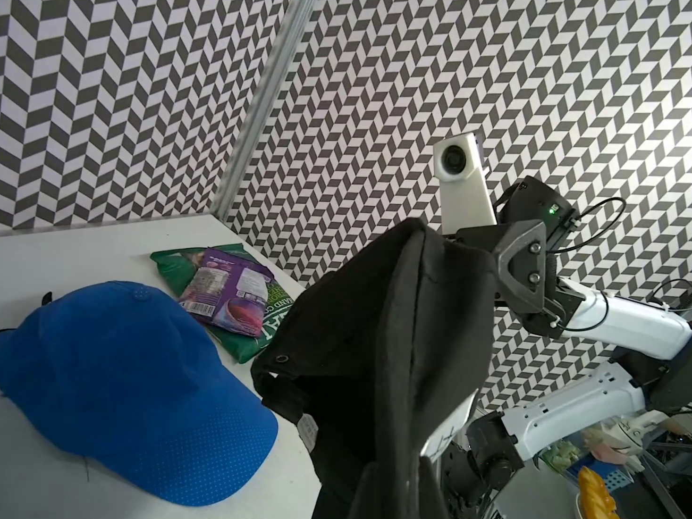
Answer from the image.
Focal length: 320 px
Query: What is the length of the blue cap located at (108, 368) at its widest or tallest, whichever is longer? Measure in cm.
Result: about 26.6 cm
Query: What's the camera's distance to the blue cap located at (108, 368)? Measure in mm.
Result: about 321 mm
